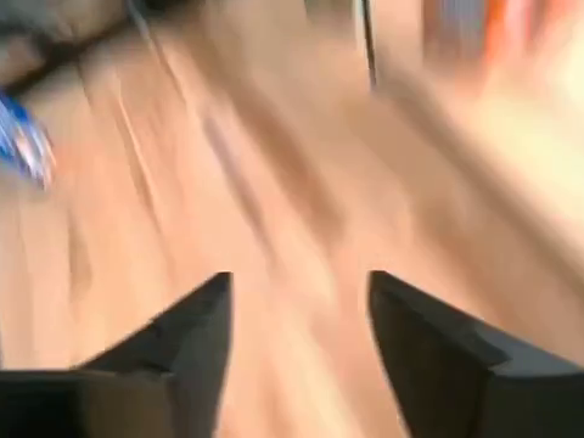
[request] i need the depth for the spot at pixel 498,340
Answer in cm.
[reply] 7.0
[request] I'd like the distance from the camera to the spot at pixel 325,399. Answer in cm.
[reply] 32.6
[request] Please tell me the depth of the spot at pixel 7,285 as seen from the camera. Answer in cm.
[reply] 45.7
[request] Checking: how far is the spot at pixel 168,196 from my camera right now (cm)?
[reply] 44.8
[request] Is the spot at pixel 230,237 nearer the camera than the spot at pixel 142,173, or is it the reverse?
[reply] spot at pixel 230,237
